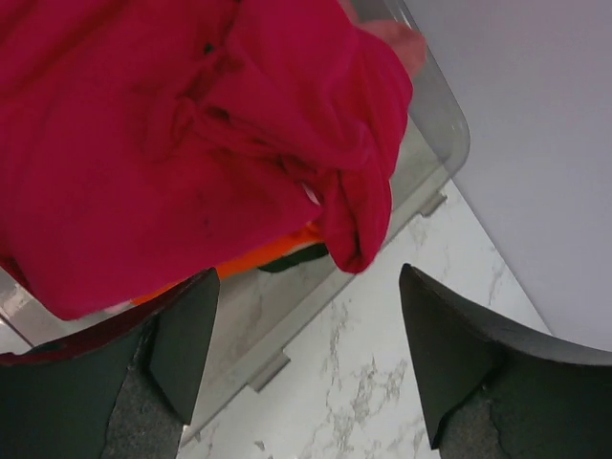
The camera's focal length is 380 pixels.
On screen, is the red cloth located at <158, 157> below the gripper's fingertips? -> No.
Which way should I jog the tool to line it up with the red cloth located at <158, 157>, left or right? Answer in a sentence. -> The red cloth located at <158, 157> lies to the gripper's left.
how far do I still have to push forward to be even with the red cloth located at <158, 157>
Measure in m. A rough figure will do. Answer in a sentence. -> In the gripper's forward direction, the gap from the tips to the red cloth located at <158, 157> measures 0.10 m.
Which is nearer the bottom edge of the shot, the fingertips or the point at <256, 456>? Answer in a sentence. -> The point at <256, 456> is nearer the bottom of the shot than the fingertips.
